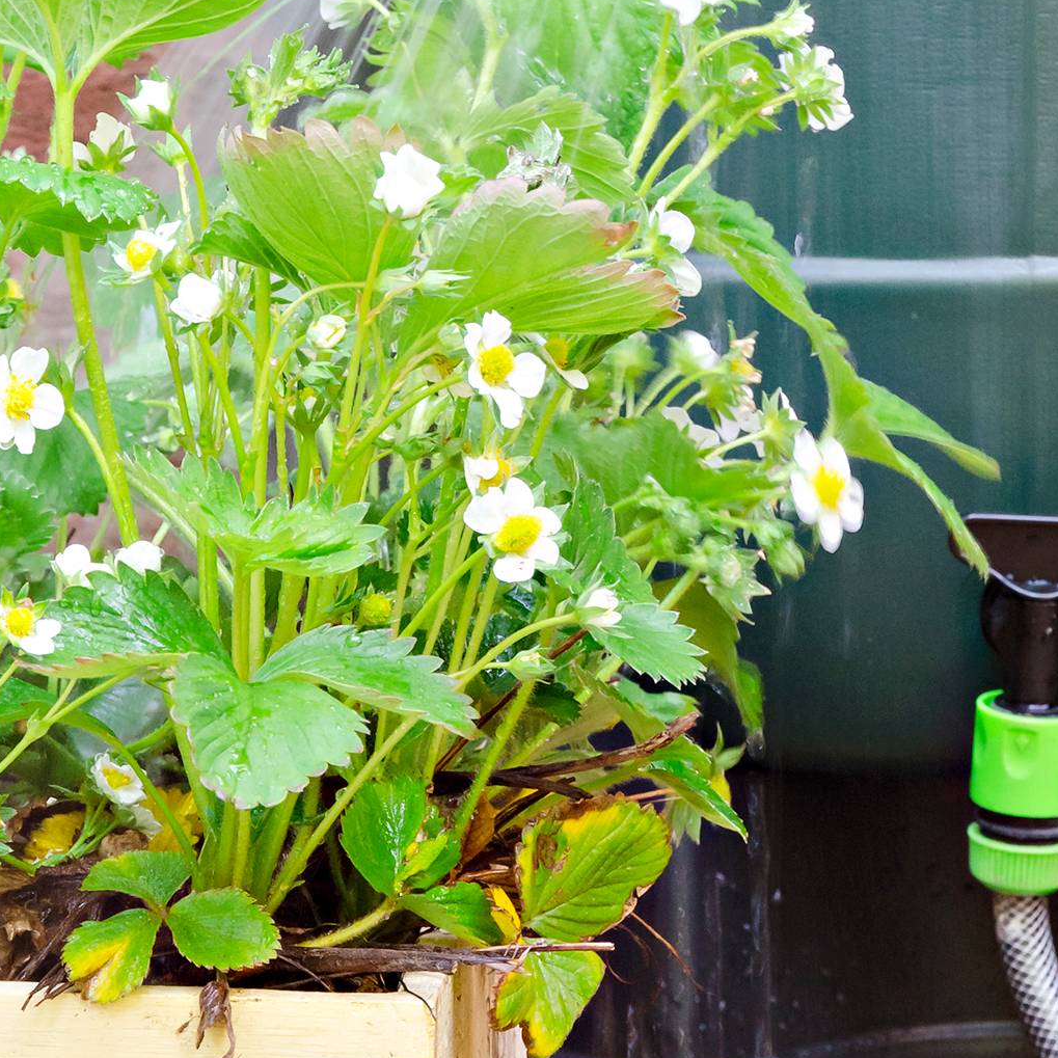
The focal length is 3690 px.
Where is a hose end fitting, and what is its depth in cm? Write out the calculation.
Position in the image: (1027, 794)
Endpoints: (1019, 893), (1032, 711)
Size in the image = sqrt((1032 - 1019)^2 + (893 - 711)^2) = 182 px
Physical size ≈ 5.1 cm
Distance = focal length * physical size / size in the image = 3690 * 5.1 / 182 = 103.4 cm
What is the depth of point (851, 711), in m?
1.059
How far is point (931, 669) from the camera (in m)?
1.058
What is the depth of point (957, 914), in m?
1.083
